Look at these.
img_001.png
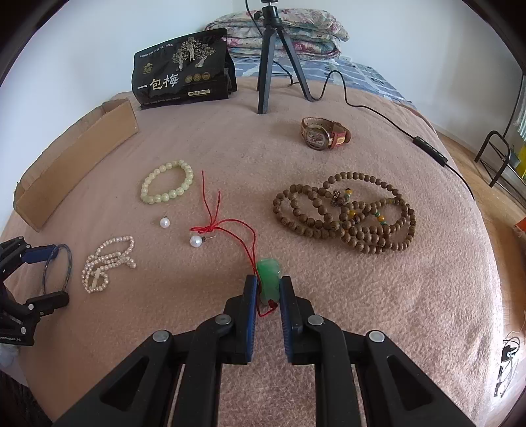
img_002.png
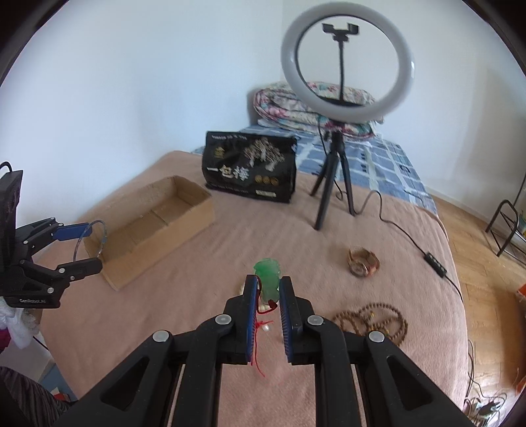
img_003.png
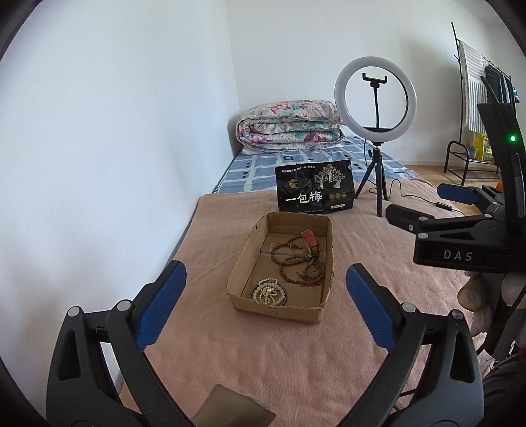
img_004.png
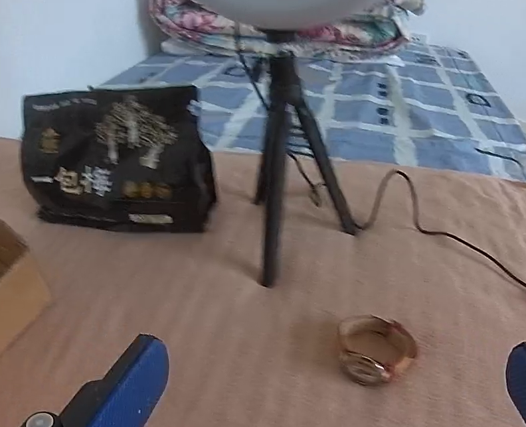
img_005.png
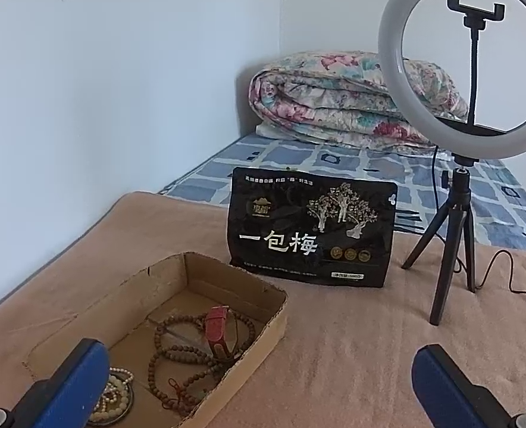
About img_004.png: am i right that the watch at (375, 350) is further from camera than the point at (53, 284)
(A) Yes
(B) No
(B) No
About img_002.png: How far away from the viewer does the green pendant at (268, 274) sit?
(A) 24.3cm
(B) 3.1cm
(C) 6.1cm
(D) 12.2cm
(D) 12.2cm
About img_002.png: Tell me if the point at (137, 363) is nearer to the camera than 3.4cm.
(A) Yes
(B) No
(B) No
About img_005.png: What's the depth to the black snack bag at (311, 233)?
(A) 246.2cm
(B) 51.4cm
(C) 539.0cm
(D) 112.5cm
(B) 51.4cm
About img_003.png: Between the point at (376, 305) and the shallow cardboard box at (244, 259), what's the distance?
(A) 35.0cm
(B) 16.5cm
(A) 35.0cm
